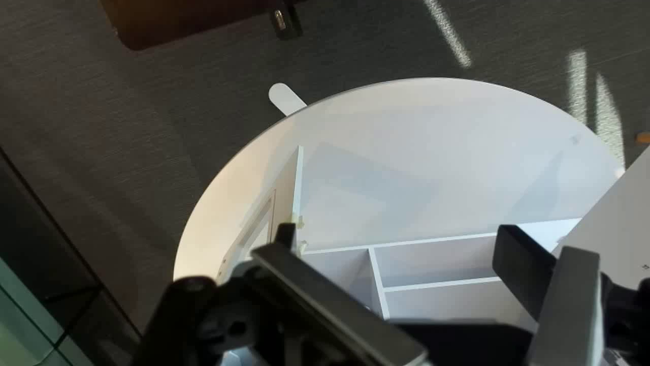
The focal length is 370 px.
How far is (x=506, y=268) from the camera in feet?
0.500

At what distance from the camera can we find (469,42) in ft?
3.115

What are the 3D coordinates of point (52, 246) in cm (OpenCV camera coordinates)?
(-89.6, 20.2, 121.8)

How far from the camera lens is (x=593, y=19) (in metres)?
0.928

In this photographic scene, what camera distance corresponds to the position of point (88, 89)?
100.4 cm

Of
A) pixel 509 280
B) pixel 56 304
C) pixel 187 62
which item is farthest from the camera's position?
pixel 56 304

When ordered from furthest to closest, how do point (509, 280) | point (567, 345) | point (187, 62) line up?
point (187, 62) > point (509, 280) > point (567, 345)

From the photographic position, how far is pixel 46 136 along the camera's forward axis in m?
1.056

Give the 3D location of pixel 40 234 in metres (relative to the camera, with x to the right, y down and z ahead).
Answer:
(-0.920, 0.159, 1.198)

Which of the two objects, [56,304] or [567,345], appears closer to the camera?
[567,345]

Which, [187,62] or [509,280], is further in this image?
[187,62]

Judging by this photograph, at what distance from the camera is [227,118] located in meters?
1.039

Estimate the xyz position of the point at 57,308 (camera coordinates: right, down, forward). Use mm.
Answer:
(-959, 438, 1326)

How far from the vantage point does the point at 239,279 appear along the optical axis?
114mm

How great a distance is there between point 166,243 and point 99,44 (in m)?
0.614

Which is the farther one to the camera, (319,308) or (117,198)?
(117,198)

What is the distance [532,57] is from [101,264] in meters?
1.450

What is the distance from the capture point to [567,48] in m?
0.956

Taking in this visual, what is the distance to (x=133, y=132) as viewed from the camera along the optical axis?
3.467ft

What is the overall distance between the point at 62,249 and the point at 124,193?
32.5 cm

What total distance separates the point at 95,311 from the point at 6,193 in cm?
49.6

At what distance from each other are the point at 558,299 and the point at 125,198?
124.8 centimetres

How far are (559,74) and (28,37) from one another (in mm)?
1373
